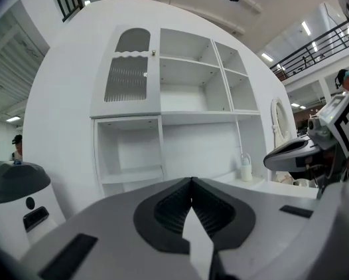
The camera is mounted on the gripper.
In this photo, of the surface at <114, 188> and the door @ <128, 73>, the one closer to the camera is the door @ <128, 73>.
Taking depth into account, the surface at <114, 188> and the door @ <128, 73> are 55.7 cm apart.
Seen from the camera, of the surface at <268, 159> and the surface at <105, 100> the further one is the surface at <105, 100>.
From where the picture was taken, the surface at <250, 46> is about 263.6 cm away.
